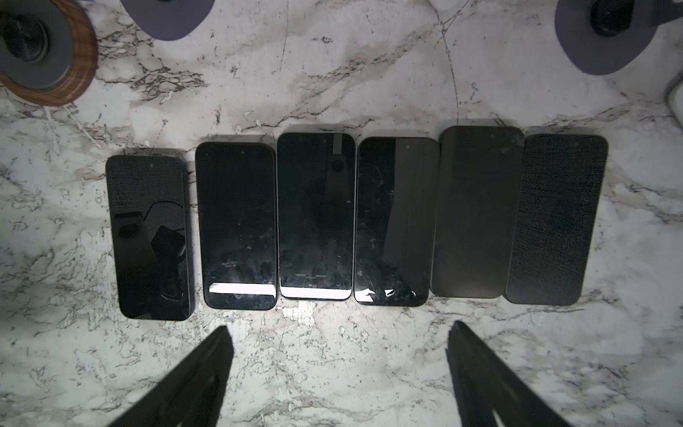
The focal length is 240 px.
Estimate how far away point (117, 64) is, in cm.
21.2
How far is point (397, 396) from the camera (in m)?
0.245
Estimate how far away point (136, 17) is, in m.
0.206
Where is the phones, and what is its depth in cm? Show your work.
Location: (315, 218)
Endpoints: (315, 298), (316, 132)
Size in the image = √((316 − 315)² + (298 − 132)²) = 166 px
Physical size ≈ 14.3 cm
Distance from the camera = focal length × physical size / size in the image = 240 × 14.3 / 166 = 20.7 cm
